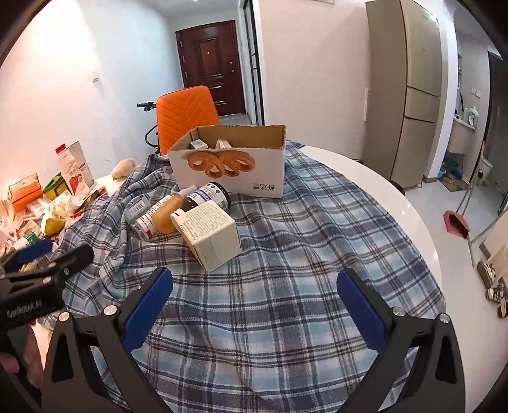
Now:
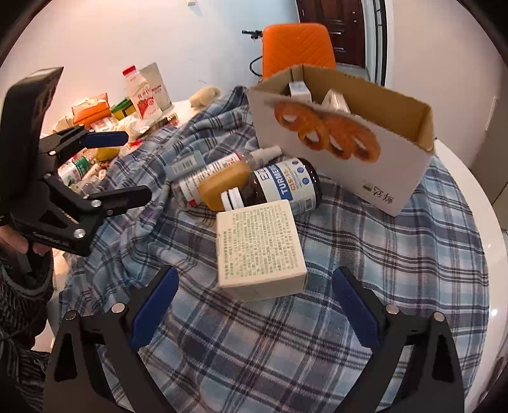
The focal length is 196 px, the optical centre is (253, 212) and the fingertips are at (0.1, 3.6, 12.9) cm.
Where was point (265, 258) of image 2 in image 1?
[211, 223]
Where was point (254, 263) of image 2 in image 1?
[206, 227]
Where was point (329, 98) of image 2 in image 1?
[218, 144]
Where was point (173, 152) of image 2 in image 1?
[118, 210]
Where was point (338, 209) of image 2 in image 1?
[243, 204]
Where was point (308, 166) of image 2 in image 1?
[217, 184]
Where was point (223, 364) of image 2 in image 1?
[216, 316]
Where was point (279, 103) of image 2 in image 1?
[190, 154]
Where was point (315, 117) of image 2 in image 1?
[213, 156]
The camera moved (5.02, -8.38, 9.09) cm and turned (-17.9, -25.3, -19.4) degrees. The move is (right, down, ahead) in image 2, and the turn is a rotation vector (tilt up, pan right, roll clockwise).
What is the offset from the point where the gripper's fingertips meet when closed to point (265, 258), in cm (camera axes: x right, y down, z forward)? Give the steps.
In image 1: (211, 223)
Lens distortion: small
With the camera's turn undone = (211, 223) rotated by (17.9, 25.3, 19.4) degrees = (308, 161)
Shift in y = 161 − 258 = -97 px
Pixels from centre = 161 − 212 = -51 px
Depth = (focal length × move down − pixels from centre × move ahead) / shift = (196 × (-8.38) − (-51) × 9.09) / (-97) = (-1642.48 − (-463.59)) / (-97) = -1178.89 / (-97) = 12.2 cm
Right of the camera = (x − centre x) × depth / focal length = (265 − 253) × 12.2 / 196 = 0.7 cm
Down from the camera = (y − centre y) × depth / focal length = (258 − 212) × 12.2 / 196 = 2.9 cm
Offset = (right, down, depth) − fingertips = (0.7, 2.9, 12.2) − (0.1, 3.6, 12.9) = (0.6, -0.7, -0.7) cm
Between the fingers? yes
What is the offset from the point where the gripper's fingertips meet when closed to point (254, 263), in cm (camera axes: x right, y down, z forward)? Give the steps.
In image 1: (206, 227)
Lens distortion: small
With the camera's turn undone = (206, 227) rotated by (17.9, 25.3, 19.4) degrees = (301, 163)
Shift in y = 163 − 263 = -100 px
Pixels from centre = 163 − 212 = -49 px
Depth = (focal length × move down − pixels from centre × move ahead) / shift = (196 × (-8.38) − (-49) × 9.09) / (-100) = (-1642.48 − (-445.41)) / (-100) = -1197.07 / (-100) = 12.0 cm
Right of the camera = (x − centre x) × depth / focal length = (254 − 253) × 12.0 / 196 = 0.1 cm
Down from the camera = (y − centre y) × depth / focal length = (263 − 212) × 12.0 / 196 = 3.1 cm
Offset = (right, down, depth) − fingertips = (0.1, 3.1, 12.0) − (0.1, 3.6, 12.9) = (0.0, -0.5, -0.9) cm
Between the fingers? yes
